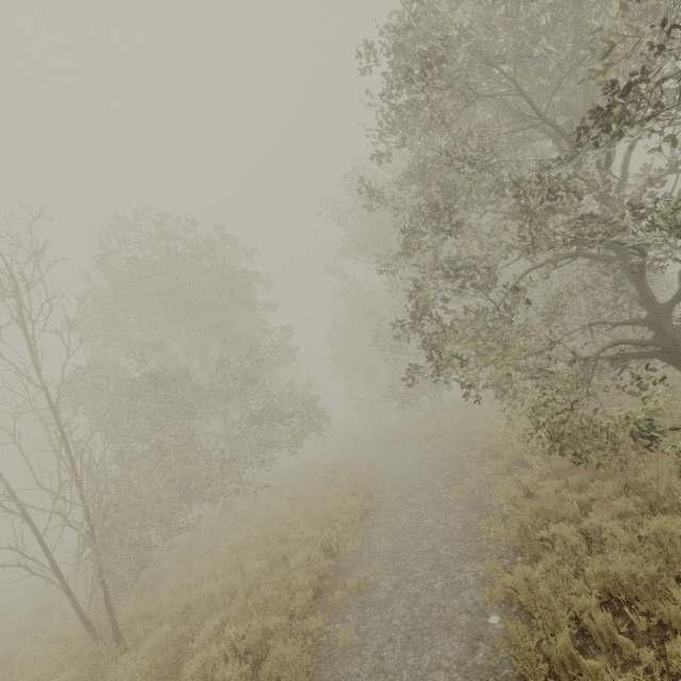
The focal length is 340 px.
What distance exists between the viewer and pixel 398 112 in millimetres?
7090

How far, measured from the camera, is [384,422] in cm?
2577

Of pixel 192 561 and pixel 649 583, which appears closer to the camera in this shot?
pixel 649 583

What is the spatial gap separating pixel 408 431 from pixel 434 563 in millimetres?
13377

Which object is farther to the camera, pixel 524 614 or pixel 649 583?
pixel 524 614

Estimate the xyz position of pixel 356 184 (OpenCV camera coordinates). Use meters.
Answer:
(1.02, -9.61, 20.98)

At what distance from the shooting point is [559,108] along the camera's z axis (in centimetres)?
733

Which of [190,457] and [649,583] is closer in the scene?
[649,583]

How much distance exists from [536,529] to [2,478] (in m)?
11.0

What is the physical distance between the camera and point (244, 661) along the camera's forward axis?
19.2ft

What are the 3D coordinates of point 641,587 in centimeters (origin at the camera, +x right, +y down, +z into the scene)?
(370, 305, 419)

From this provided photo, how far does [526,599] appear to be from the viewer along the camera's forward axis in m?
4.73

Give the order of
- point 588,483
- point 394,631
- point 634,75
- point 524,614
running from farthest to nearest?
point 588,483, point 394,631, point 524,614, point 634,75

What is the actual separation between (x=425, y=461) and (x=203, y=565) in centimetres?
851

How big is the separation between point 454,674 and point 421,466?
9156 millimetres

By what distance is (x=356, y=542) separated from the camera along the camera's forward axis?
28.6 feet

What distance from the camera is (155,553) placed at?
13391 millimetres

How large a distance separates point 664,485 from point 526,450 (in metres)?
4.94

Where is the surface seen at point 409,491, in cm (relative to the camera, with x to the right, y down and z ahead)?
(223, 490, 1108)

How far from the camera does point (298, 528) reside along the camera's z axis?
10109 mm

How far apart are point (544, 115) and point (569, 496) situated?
7.41 meters

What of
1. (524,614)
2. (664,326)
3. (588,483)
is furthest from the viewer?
(664,326)

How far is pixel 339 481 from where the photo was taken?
45.9 ft
